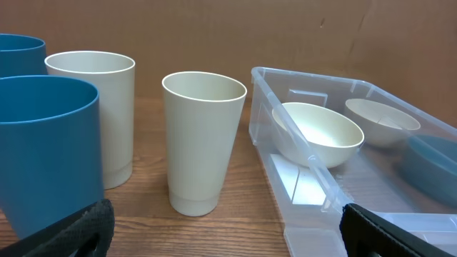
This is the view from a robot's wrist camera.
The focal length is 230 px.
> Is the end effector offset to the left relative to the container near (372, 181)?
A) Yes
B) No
A) Yes
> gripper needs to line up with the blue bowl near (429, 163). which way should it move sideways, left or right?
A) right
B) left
A) right
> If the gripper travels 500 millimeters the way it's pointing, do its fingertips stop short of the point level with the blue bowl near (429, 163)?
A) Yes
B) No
B) No
